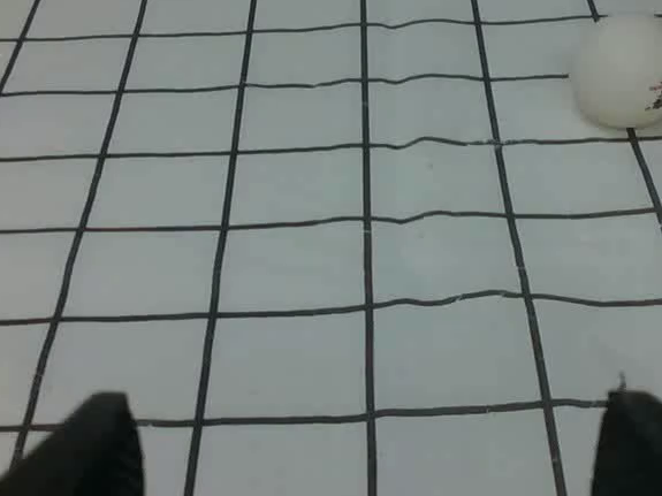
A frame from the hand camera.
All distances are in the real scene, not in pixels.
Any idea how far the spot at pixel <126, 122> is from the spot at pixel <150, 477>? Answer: Roughly 15.6 centimetres.
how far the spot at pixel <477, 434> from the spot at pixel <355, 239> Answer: About 8.2 centimetres apart.
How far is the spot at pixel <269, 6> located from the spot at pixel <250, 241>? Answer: The distance is about 14.5 centimetres.
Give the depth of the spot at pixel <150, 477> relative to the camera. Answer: The depth is 27.4 centimetres.
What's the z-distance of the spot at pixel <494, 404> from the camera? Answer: Close to 28.5 centimetres.
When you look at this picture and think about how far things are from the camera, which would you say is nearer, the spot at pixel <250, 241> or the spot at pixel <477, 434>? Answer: The spot at pixel <477, 434> is the nearer one.
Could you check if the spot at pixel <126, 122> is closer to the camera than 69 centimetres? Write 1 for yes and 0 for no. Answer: 1
